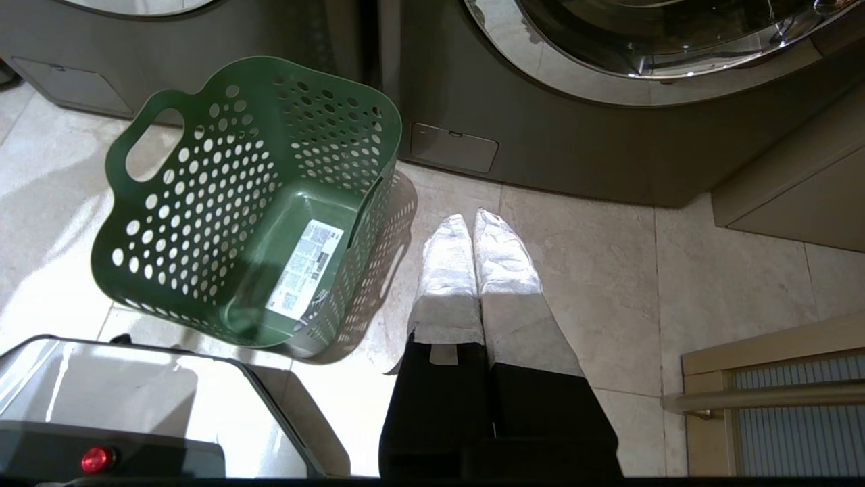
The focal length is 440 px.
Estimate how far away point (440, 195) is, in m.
0.923
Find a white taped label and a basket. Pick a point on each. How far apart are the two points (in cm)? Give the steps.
White taped label: at (295, 288), depth ≈ 82.1 cm
Basket: at (235, 239), depth ≈ 77.4 cm
Difference in the image plane ≈ 13.0 cm
Depth difference = 82.1 − 77.4 = 4.7 cm
Straight-line distance = √(difference in the image plane² + depth difference²) = √(13.0² + 4.7²) = 13.8 cm
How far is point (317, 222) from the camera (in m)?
0.874
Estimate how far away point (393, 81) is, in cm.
72.5
